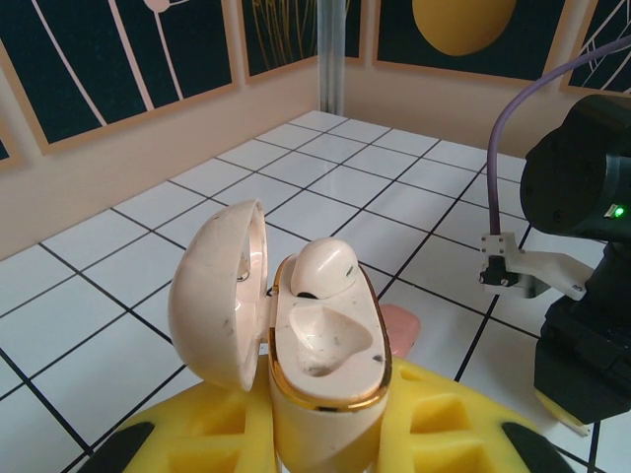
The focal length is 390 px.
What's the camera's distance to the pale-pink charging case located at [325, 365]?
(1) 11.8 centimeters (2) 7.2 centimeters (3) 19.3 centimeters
(2)

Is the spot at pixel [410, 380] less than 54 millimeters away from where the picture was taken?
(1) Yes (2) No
(2)

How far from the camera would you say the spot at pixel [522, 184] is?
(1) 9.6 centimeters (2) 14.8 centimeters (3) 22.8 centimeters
(3)

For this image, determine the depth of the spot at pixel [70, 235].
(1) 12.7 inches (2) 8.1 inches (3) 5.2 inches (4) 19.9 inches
(4)

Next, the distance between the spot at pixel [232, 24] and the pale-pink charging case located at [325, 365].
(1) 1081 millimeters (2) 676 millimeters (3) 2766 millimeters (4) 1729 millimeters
(2)

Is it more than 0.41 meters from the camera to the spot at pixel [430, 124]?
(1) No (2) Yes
(2)

